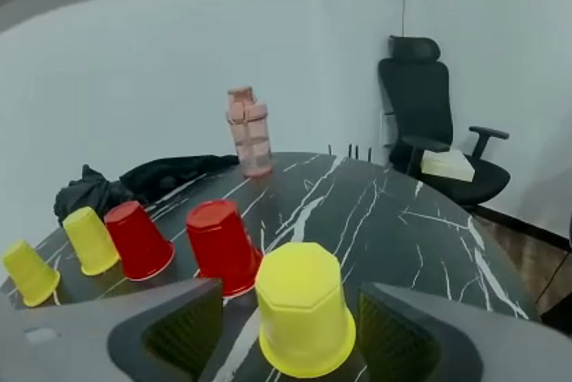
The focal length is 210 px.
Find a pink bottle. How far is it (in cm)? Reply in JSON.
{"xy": [247, 118], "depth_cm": 36.4}
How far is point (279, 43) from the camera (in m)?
0.758
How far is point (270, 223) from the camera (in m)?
0.277
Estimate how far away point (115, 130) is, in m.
0.526
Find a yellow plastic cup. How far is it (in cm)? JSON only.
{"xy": [307, 325], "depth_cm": 9.4}
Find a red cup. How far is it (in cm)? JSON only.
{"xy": [222, 247], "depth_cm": 16.7}
